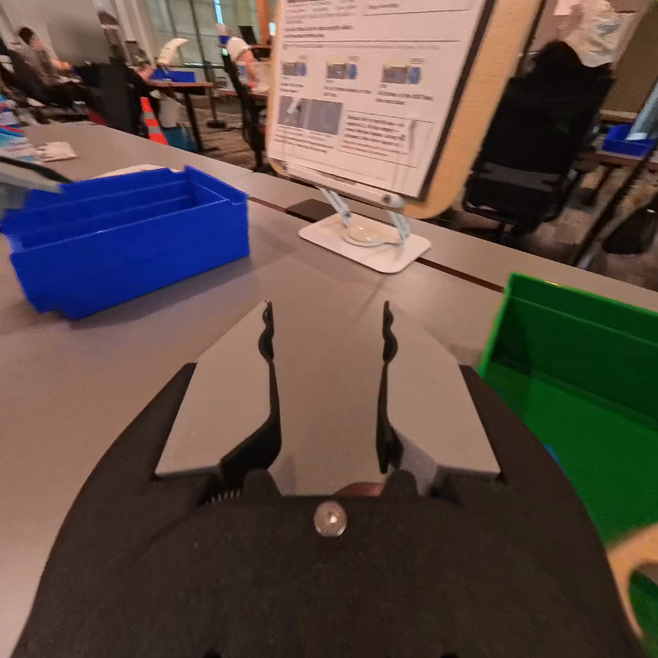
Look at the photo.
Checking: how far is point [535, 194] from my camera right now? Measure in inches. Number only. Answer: 61.1
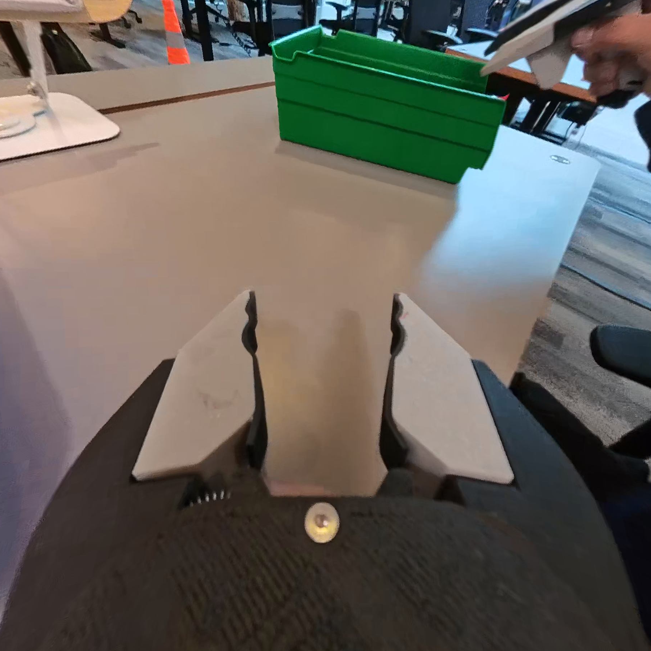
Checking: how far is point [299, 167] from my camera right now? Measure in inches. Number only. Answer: 14.8
